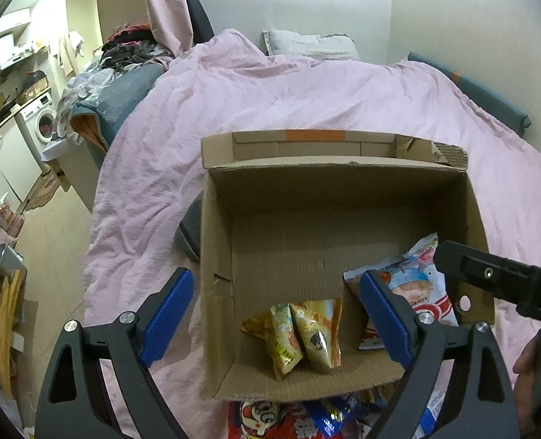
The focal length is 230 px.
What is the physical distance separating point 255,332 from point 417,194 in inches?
9.69

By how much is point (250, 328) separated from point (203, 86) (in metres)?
0.640

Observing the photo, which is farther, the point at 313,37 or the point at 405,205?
the point at 313,37

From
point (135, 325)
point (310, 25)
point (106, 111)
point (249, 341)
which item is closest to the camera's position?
point (135, 325)

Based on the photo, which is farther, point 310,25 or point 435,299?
point 310,25

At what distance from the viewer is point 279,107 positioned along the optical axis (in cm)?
59.0

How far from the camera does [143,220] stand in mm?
322

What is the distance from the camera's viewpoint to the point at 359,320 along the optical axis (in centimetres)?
22.1

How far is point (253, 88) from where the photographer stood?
68.0 centimetres

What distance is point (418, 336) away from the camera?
6.1 centimetres

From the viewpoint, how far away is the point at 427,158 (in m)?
0.254

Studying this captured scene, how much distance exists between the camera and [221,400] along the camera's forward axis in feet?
0.395

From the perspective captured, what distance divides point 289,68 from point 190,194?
75.4 cm

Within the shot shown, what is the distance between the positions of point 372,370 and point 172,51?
3.304ft

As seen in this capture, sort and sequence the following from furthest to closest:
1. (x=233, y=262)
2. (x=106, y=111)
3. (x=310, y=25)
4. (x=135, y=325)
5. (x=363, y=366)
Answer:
(x=310, y=25) > (x=106, y=111) > (x=233, y=262) > (x=363, y=366) > (x=135, y=325)

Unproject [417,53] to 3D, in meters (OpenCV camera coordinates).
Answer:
(0.971, -1.096, 0.940)

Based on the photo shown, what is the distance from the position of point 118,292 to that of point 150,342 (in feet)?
0.858

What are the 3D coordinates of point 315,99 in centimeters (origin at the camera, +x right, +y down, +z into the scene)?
(13.9, -37.5, 62.4)

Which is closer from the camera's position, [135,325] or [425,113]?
[135,325]

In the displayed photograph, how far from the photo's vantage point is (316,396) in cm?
12.1

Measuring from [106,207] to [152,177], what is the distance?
98 millimetres

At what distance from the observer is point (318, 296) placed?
23.7 centimetres

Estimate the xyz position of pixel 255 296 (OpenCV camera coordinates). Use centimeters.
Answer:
(-1.7, 8.5, 23.9)
